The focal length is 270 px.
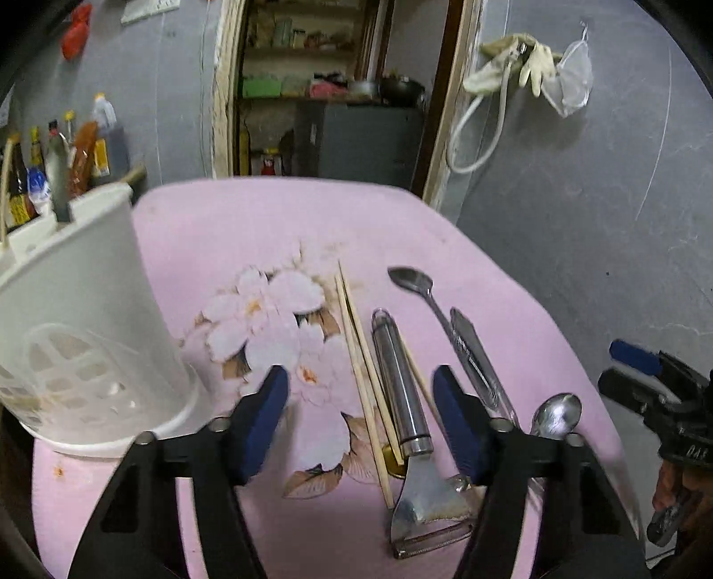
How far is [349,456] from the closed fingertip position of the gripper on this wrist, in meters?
0.051

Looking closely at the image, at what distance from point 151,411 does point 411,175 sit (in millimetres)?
1391

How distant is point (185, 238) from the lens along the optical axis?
0.839ft

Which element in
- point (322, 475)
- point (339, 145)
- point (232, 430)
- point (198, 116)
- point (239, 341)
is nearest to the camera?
point (232, 430)

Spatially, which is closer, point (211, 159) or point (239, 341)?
point (239, 341)

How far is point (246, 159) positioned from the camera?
1.454m

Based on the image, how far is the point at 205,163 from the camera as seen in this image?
59.7 cm

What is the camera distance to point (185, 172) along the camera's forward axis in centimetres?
58.4

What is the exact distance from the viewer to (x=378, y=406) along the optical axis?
0.159 metres

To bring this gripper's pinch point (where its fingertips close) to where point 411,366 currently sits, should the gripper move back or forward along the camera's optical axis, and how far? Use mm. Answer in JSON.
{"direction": "forward", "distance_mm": 55}

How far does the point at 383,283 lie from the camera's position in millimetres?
250

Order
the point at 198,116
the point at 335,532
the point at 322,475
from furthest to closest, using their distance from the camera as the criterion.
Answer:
the point at 198,116 → the point at 322,475 → the point at 335,532

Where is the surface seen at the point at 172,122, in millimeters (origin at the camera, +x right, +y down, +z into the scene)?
(-483, -463, 473)

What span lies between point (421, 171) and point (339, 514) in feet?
3.498

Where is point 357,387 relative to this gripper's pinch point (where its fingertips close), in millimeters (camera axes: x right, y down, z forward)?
(0, 21, 38)

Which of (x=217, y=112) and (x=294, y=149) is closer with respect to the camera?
(x=217, y=112)

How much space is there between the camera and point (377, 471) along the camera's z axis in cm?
12.8

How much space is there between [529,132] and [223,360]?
91.5 cm

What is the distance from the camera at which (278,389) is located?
104 millimetres

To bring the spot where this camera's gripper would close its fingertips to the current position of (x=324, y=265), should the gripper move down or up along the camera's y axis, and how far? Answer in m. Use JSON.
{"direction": "up", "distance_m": 0.068}

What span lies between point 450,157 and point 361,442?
0.838 m

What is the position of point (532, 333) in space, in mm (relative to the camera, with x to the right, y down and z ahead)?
(166, 32, 221)

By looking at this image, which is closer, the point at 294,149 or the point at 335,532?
the point at 335,532

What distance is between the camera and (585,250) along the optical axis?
0.515 meters

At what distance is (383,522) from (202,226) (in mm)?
328

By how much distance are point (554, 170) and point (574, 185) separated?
0.254 ft

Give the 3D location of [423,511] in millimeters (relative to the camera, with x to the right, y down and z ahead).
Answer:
(34, 111, 110)
